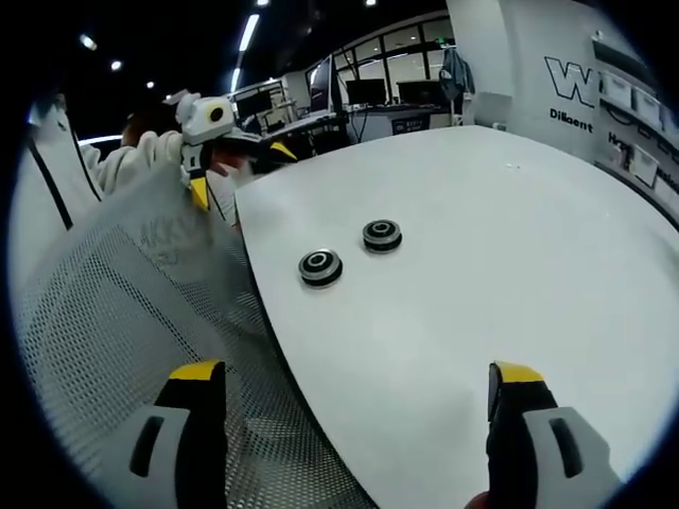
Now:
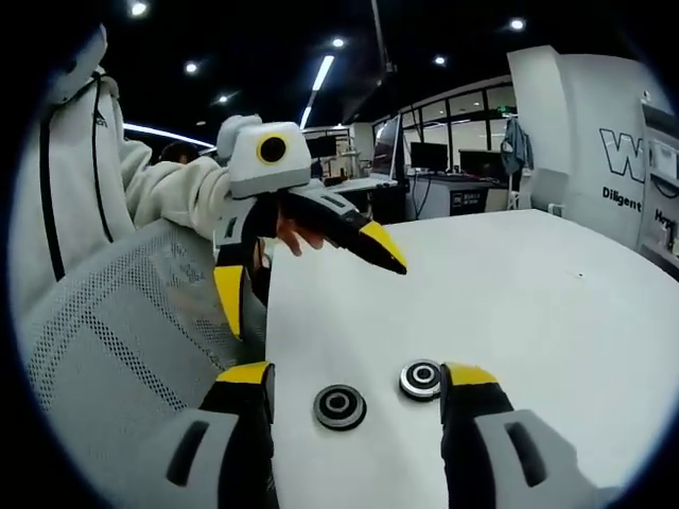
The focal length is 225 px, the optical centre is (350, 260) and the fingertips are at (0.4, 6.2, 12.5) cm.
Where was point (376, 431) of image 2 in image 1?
[353, 277]
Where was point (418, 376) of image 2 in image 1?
[376, 229]
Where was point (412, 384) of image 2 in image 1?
[373, 235]
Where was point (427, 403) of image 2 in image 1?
[389, 250]
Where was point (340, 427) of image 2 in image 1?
[323, 279]
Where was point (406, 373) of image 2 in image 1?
[367, 230]
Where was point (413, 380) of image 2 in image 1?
[373, 232]
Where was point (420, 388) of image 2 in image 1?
[380, 237]
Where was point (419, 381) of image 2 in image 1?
[378, 232]
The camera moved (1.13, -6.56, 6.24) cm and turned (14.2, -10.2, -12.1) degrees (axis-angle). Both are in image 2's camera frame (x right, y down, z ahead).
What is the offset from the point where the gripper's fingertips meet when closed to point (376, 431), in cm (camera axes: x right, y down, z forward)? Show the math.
Match in image 1: (353, 277)
Lens distortion: too large to triangulate
Estimated depth: about 14.5 cm
Right of the camera: about 2.1 cm
Down from the camera: about 14.0 cm
Offset = (right, down, depth) - fingertips = (2.1, 14.0, 14.5) - (0.4, 6.2, 12.5) = (1.7, 7.8, 2.0) cm
Between the fingers? no
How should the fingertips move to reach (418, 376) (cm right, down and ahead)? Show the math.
Match in image 1: (376, 229)
Lens distortion: too large to triangulate
Estimated depth: about 17.4 cm
Right of the camera: about 6.1 cm
Down from the camera: about 10.3 cm
Offset = (right, down, depth) - fingertips = (6.1, 10.3, 17.4) - (0.4, 6.2, 12.5) = (5.7, 4.1, 4.9) cm
Between the fingers? no
